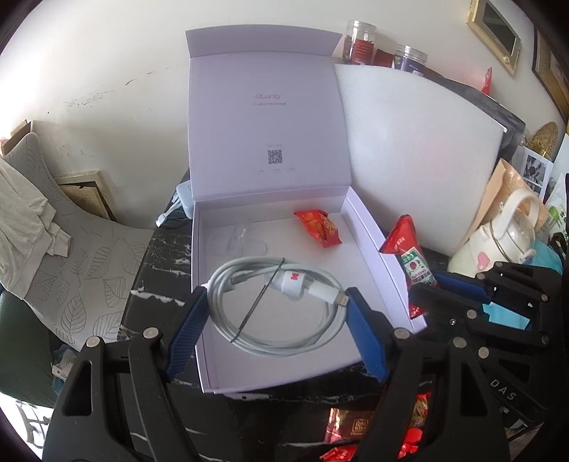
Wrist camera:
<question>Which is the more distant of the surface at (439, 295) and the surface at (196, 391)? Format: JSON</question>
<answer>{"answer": "surface at (196, 391)"}</answer>
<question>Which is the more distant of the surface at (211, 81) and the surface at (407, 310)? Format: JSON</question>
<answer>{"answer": "surface at (211, 81)"}</answer>
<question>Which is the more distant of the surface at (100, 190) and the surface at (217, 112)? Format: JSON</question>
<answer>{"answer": "surface at (100, 190)"}</answer>
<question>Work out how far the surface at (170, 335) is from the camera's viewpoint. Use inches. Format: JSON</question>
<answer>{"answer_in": 2.7}</answer>
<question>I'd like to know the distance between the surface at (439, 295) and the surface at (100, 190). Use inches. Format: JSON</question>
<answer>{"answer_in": 36.5}</answer>
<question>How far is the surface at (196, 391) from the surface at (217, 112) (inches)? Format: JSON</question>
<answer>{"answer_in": 13.1}</answer>
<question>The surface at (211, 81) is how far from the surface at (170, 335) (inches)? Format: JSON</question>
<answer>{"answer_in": 12.0}</answer>
